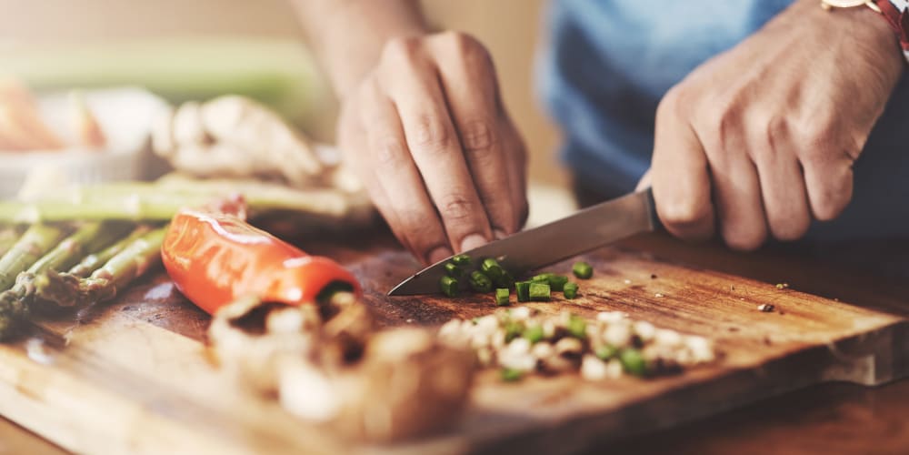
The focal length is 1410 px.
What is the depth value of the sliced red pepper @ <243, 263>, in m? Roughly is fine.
approximately 0.58 meters
